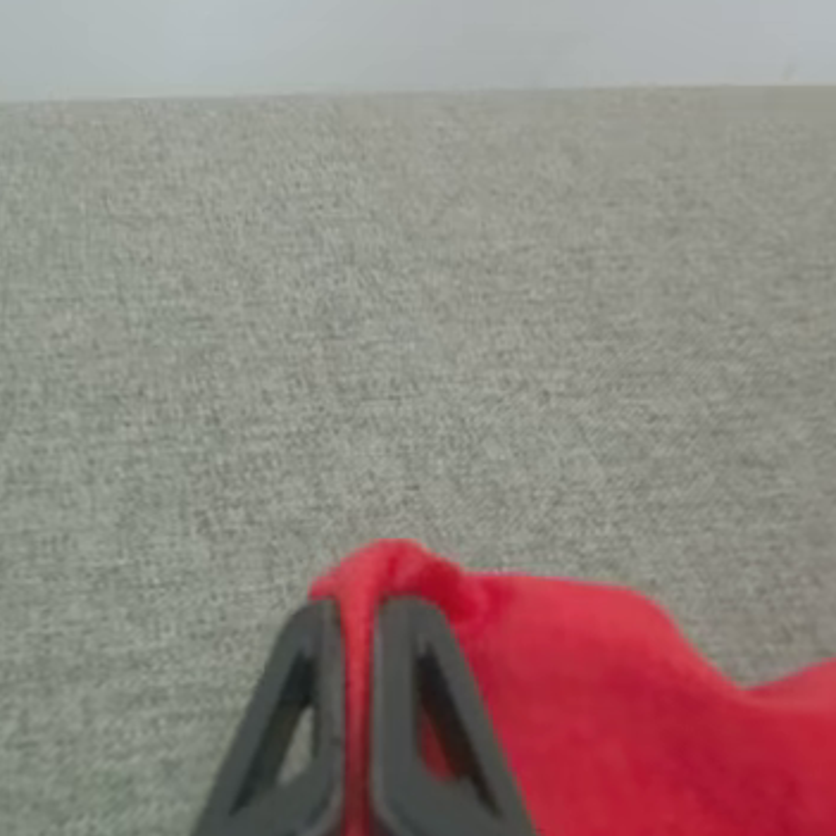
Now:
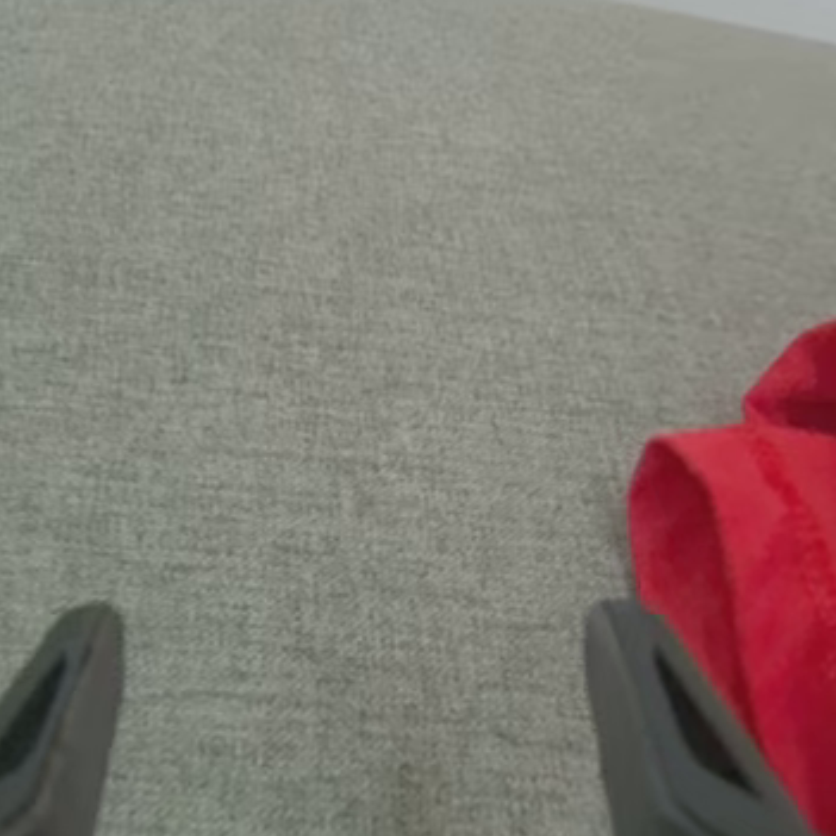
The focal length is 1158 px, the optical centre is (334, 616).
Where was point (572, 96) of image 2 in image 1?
[766, 467]
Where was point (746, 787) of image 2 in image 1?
on the gripper
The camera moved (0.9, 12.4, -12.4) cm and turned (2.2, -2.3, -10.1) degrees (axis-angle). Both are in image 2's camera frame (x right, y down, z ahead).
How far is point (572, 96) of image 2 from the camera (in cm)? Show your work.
In image 1: (766, 467)
Lens distortion: small
With the camera's turn undone = (766, 467) rotated by (-2.2, 2.3, 10.1) degrees = (834, 593)
Shift in y = 593 − 96 = 497 px
Pixels from centre = 593 − 616 = -23 px
Depth = (focal length × move down − pixels from centre × move ahead) / shift = (1158 × 12.4 − (-23) × (-12.4)) / 497 = (14359.2 − 285.2) / 497 = 14074 / 497 = 28.3 cm
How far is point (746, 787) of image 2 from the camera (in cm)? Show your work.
In image 1: it moves with the camera, so can't triangulate
Depth by eye ≈ 8.3 cm
